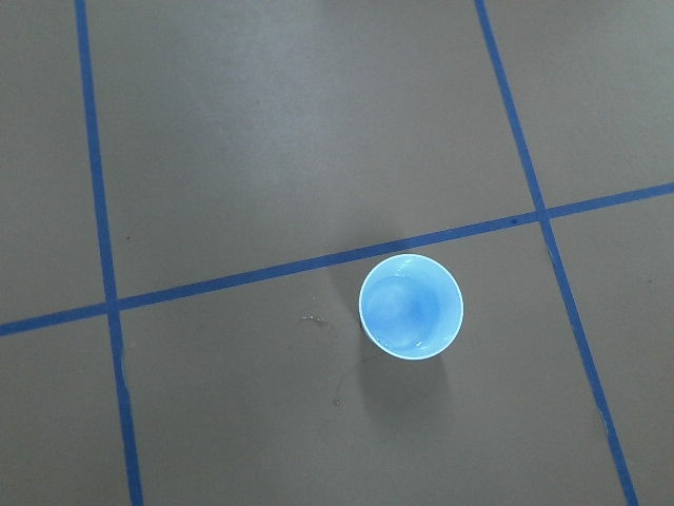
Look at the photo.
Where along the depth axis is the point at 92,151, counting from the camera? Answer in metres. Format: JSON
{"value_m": 0.451}
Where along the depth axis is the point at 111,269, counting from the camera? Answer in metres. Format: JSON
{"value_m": 0.429}
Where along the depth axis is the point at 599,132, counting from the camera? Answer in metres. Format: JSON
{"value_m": 0.492}
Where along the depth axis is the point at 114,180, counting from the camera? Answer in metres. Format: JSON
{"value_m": 0.446}
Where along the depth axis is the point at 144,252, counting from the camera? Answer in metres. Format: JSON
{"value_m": 0.434}
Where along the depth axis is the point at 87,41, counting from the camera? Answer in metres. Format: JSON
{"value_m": 0.474}
